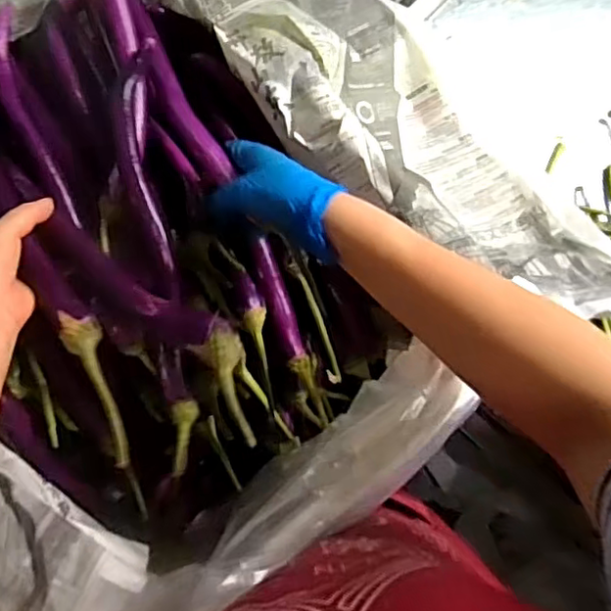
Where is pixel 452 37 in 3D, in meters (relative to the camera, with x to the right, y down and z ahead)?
(0.162, -0.296, 0.653)

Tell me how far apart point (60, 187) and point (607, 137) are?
550 millimetres

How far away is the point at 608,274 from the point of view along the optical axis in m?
0.497

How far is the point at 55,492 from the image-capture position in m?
0.525

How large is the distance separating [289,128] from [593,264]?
263 mm

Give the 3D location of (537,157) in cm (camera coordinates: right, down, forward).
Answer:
(22.7, -15.1, 62.2)

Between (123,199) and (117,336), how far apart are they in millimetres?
111

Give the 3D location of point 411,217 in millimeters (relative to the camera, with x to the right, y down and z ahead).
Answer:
(83, -73, 499)

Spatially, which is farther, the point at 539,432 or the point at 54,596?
the point at 54,596

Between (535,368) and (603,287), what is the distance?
147 millimetres

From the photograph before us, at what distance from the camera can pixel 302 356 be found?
0.570 metres

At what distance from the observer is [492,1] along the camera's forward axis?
66.9cm

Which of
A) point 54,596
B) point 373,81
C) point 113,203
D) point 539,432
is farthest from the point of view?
point 373,81

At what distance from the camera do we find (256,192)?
17.17 inches

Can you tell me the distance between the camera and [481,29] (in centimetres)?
66.3

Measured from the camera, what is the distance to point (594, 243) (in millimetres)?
531

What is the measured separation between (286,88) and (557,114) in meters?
0.309

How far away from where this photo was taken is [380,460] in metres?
0.464

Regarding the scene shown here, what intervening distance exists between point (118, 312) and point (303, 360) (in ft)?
0.561

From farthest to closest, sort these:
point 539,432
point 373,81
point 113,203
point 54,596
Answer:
point 373,81 → point 113,203 → point 54,596 → point 539,432

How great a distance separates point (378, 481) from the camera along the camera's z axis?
1.522 feet

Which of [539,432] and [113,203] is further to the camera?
[113,203]
